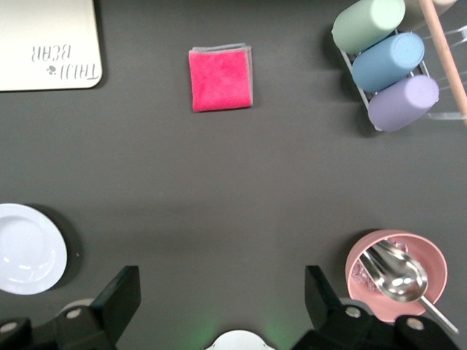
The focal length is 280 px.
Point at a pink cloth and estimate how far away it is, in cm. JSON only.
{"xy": [220, 68], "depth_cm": 55.1}
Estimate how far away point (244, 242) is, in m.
0.648
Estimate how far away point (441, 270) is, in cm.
56.7
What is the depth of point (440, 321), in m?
0.673
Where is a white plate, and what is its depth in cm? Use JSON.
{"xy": [33, 248], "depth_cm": 65.2}
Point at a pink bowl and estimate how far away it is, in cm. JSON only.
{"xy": [387, 309], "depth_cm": 62.8}
